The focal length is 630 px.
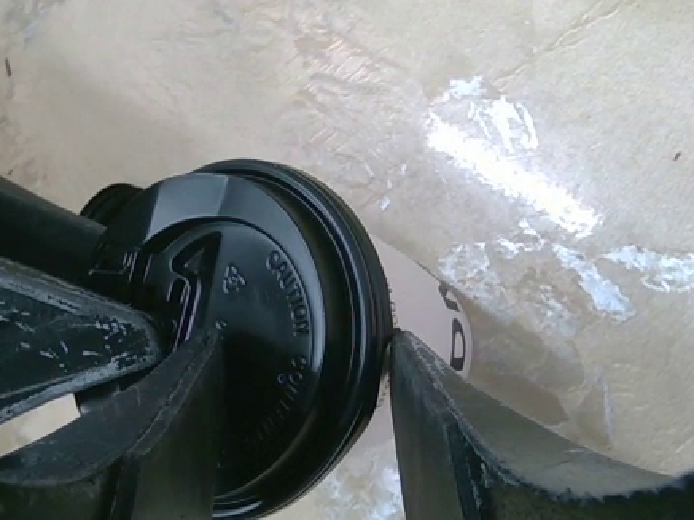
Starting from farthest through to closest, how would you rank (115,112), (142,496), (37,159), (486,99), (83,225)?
1. (37,159)
2. (115,112)
3. (486,99)
4. (83,225)
5. (142,496)

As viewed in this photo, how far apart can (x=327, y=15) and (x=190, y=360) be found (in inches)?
8.63

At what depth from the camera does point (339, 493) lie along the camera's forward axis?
0.254 m

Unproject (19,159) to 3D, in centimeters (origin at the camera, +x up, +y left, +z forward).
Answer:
(6.6, 21.6, 40.1)

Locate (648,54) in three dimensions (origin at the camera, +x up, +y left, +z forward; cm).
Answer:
(7.1, -10.3, 22.0)

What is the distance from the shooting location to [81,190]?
0.364m

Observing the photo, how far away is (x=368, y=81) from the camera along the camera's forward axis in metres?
0.275

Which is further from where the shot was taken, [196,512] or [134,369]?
[134,369]

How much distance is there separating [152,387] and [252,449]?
0.041m

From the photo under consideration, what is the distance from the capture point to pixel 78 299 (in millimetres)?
142

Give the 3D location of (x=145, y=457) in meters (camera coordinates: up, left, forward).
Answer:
(-0.024, 0.024, 0.074)

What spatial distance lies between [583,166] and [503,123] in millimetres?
35

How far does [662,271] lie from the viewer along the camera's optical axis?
0.683 feet

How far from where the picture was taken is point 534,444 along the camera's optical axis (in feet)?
0.265

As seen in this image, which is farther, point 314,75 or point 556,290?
point 314,75

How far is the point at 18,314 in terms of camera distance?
139 millimetres

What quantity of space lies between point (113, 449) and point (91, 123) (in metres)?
0.334

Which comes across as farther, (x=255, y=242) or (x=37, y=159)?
(x=37, y=159)

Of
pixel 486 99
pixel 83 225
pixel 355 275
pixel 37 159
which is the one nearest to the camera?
pixel 355 275

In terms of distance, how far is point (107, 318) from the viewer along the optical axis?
14.5 centimetres

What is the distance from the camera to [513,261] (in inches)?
9.15

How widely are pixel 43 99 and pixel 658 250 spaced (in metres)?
0.367

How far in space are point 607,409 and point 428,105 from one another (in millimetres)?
134
